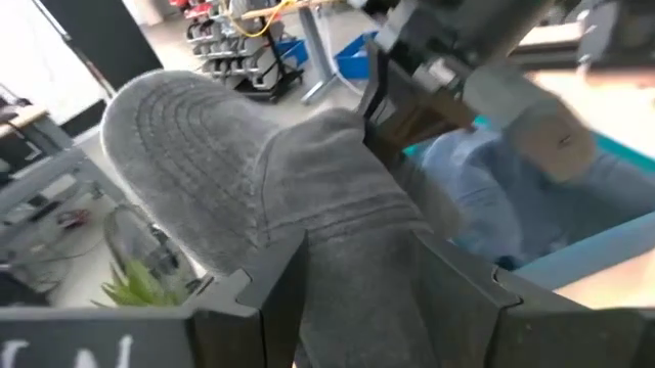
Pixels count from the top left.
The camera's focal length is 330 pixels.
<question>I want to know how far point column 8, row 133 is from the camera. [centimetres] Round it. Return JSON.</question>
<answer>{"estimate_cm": 202}</answer>
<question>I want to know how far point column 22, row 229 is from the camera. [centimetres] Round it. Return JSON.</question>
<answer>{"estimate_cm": 244}</answer>
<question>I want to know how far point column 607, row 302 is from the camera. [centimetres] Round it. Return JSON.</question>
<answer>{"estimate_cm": 27}</answer>
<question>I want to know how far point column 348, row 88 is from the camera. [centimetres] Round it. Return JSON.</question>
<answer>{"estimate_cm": 325}</answer>
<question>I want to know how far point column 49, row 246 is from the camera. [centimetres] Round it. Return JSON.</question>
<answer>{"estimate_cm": 256}</answer>
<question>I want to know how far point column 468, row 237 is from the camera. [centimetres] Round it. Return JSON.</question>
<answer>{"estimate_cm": 27}</answer>
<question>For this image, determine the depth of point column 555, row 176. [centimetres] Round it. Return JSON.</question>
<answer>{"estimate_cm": 14}</answer>
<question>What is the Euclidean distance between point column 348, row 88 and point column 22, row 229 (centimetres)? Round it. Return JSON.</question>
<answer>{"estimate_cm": 290}</answer>
